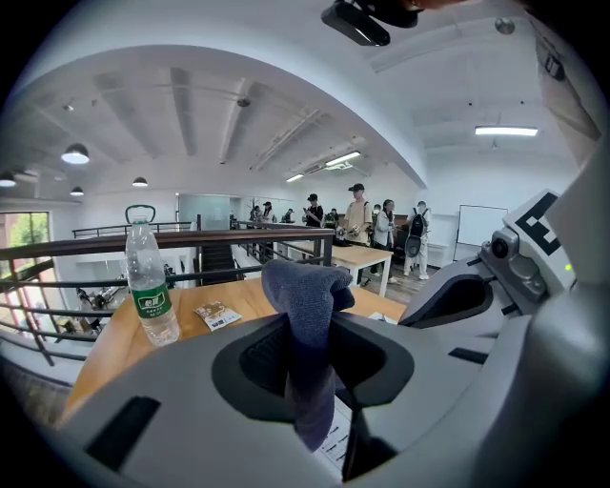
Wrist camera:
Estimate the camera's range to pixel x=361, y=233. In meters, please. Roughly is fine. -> Maybe 1.92 m.
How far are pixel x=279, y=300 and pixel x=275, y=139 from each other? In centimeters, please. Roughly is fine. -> That's roughly 478 cm.
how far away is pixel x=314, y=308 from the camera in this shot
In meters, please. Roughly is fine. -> I'd say 0.08 m.
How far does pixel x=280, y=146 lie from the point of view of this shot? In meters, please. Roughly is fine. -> Approximately 3.80 m.
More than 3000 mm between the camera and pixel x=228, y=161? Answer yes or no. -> yes
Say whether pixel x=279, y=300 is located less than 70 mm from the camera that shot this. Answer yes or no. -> no
